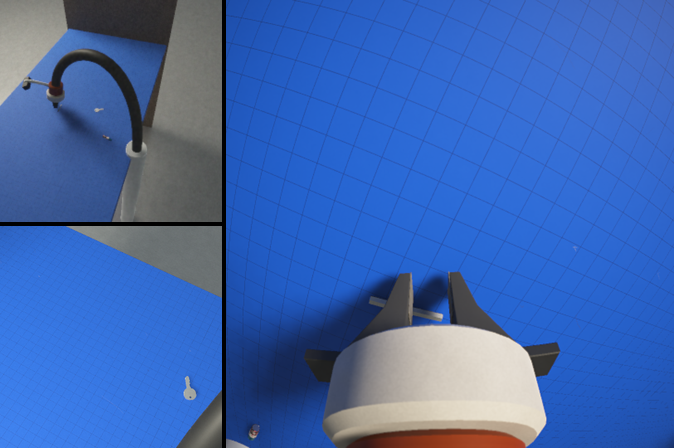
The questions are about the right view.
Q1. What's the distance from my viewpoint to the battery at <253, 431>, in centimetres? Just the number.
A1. 23.0

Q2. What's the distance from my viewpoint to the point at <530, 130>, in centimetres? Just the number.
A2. 14.3

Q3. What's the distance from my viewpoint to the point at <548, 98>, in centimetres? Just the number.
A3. 13.8

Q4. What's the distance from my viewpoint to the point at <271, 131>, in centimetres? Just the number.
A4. 13.4

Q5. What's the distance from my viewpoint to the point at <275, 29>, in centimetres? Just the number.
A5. 11.3

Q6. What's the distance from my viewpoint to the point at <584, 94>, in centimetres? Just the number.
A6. 13.7

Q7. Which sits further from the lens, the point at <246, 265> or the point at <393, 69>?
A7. point at <246, 265>

